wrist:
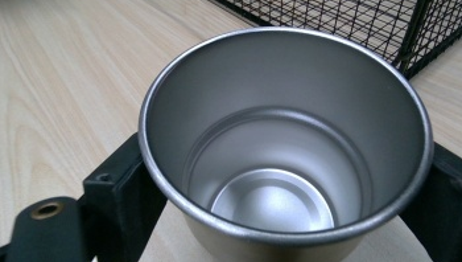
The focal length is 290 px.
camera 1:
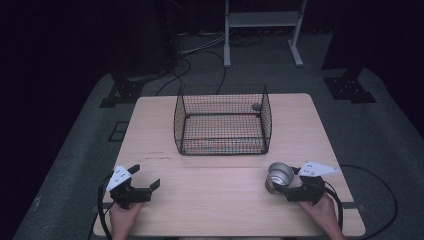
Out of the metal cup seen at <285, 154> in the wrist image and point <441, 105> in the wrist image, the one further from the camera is point <441, 105> in the wrist image.
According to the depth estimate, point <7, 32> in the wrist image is 30 cm from the camera.
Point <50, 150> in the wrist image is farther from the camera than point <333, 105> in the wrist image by 9 cm.
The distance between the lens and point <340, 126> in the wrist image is 11 cm.
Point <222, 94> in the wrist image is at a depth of 11 cm.
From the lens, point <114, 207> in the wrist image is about 7 cm away.
